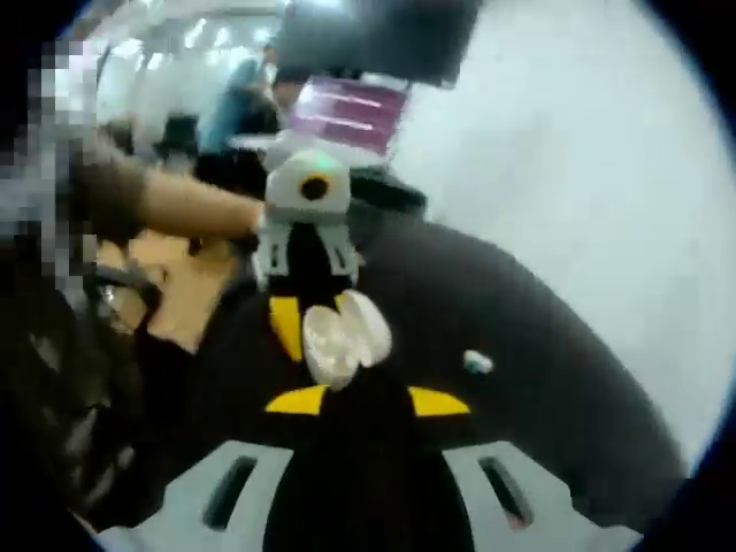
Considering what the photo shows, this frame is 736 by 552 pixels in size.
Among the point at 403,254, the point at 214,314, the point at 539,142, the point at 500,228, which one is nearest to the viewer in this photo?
the point at 214,314

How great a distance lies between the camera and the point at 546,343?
0.892 feet

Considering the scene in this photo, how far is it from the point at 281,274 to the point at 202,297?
131.6 centimetres

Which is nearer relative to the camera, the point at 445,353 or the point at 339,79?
the point at 445,353

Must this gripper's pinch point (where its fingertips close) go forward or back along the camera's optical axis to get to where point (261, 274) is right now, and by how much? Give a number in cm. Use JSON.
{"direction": "forward", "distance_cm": 5.2}

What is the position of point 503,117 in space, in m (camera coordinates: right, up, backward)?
(0.560, 0.659, -0.737)

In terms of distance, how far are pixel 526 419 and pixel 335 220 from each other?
0.256 m

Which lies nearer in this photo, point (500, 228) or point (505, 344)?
point (505, 344)

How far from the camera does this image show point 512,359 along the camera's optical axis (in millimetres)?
224

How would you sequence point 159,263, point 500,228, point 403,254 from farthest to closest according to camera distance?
point 159,263
point 500,228
point 403,254

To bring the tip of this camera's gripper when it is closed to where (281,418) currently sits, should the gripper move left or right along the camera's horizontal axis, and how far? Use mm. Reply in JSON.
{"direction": "left", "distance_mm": 43}

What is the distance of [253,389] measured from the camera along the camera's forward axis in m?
0.131

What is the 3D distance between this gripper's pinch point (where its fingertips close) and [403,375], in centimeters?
5.6

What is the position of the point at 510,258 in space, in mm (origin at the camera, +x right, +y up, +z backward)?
(421, 54, -636)

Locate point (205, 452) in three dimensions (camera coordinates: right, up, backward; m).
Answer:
(-0.088, -0.095, -0.082)

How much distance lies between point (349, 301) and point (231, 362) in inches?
3.73

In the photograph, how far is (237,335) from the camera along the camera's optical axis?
164 millimetres

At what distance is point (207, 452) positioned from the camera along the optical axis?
8.2 centimetres

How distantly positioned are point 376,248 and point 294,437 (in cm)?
34.0

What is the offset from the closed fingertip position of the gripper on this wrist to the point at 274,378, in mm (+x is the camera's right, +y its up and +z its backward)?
(-74, -13, -15)

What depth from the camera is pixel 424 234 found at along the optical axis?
0.552 metres

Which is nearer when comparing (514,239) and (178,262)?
(514,239)

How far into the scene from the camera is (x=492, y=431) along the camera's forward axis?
0.455 feet

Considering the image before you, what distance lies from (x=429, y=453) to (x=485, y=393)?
0.492 ft

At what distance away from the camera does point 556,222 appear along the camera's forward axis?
0.535 meters

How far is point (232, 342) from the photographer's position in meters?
0.158

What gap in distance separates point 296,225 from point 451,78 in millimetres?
547
